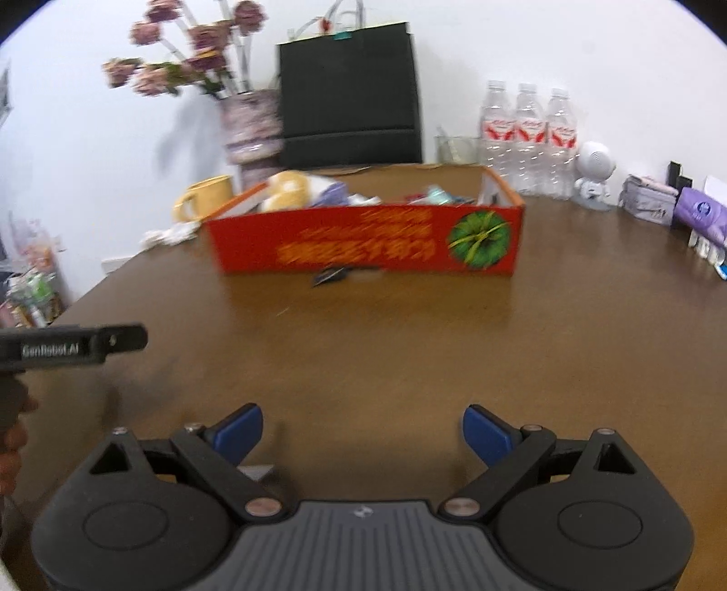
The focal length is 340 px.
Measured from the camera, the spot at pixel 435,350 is 235 mm away.
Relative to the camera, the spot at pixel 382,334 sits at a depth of 256 mm.
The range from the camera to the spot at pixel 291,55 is 459 mm.
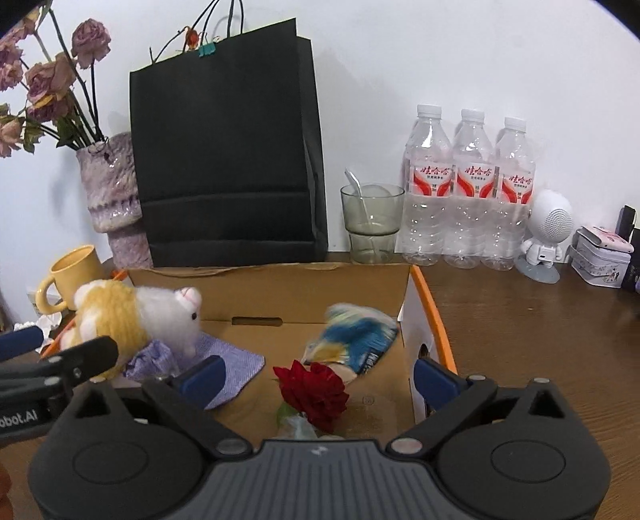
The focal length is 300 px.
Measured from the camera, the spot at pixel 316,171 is 350 mm away.
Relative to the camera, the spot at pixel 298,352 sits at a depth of 284 mm.
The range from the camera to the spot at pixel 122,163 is 348 mm.
